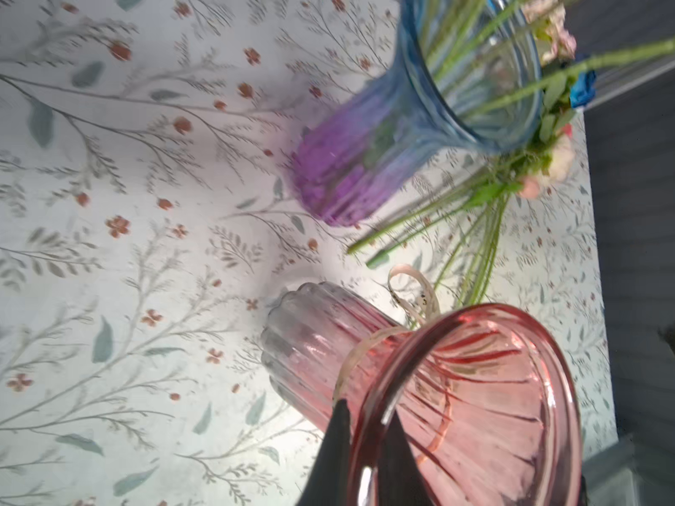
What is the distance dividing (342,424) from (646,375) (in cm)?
81.4

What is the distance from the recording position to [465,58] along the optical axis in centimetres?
17.0

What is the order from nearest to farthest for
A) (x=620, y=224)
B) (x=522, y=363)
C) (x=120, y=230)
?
(x=522, y=363)
(x=120, y=230)
(x=620, y=224)

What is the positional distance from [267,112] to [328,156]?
0.12 metres

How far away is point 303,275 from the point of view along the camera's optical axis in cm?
32.2

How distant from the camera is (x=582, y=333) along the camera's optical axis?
519 millimetres

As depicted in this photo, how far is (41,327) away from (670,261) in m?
0.93

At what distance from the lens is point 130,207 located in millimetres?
269

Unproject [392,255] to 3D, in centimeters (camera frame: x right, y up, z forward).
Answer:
(7.3, -0.3, 37.0)

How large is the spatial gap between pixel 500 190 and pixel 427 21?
0.34m

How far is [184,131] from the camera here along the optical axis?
0.29 meters

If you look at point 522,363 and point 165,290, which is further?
point 165,290

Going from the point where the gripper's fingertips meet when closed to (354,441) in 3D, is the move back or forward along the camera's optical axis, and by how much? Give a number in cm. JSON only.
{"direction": "back", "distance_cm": 1.7}

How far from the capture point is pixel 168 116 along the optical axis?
0.29 m

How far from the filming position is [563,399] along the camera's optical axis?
0.336ft

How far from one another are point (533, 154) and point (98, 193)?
562 mm

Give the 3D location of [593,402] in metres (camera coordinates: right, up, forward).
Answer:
(0.506, -0.276, 0.513)

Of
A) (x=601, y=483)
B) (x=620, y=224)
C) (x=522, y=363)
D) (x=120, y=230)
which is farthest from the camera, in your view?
(x=620, y=224)

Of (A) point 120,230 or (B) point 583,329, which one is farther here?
(B) point 583,329

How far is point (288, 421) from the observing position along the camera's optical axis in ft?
0.99

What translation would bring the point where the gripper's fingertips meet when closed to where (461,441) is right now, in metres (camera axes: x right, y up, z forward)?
(0.050, -0.030, 0.033)

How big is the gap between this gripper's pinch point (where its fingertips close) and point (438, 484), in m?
0.06

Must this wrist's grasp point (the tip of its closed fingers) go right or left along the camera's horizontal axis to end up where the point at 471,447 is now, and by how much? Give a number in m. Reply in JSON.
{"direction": "right", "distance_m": 0.053}

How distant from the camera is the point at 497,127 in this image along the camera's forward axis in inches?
6.21

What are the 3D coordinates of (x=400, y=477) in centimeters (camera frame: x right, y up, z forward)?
(1.4, -4.6, 6.2)

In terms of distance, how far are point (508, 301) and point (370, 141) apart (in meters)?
0.39
